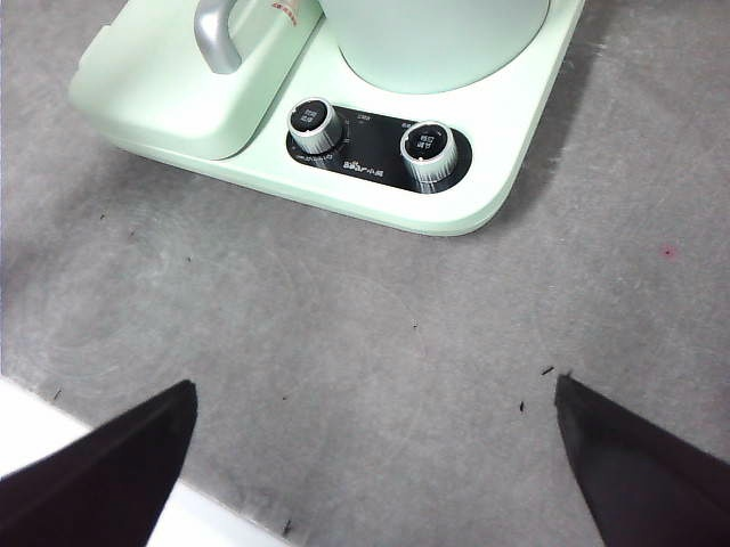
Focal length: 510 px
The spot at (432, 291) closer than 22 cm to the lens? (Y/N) N
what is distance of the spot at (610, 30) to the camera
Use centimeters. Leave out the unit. 40.0
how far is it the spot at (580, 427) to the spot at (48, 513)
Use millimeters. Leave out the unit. 96
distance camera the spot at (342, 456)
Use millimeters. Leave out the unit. 324
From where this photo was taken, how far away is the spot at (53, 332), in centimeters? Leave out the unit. 42.5
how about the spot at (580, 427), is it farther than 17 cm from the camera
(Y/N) N
